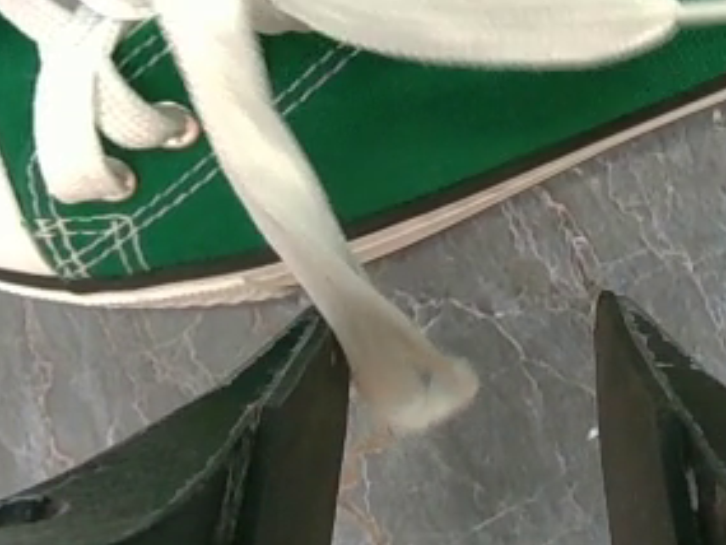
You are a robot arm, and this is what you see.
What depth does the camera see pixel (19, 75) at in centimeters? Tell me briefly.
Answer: Relative to the camera, pixel (19, 75) sits at a depth of 17.4 cm.
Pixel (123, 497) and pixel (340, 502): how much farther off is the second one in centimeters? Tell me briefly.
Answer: The extra depth of pixel (340, 502) over pixel (123, 497) is 13.2 cm.
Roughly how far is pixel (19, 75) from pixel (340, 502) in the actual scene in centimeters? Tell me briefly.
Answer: A straight line from pixel (19, 75) to pixel (340, 502) would be 10.5 cm long.
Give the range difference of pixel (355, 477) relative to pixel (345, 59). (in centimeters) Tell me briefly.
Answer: Relative to pixel (345, 59), pixel (355, 477) is further back by 5.7 cm.
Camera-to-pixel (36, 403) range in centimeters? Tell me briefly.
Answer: The depth of pixel (36, 403) is 24.5 cm.
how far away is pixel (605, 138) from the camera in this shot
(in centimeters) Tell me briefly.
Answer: The range from the camera to pixel (605, 138) is 15.0 cm.
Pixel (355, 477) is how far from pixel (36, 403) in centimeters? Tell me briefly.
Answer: As the crow flies, pixel (36, 403) to pixel (355, 477) is 8.2 cm.
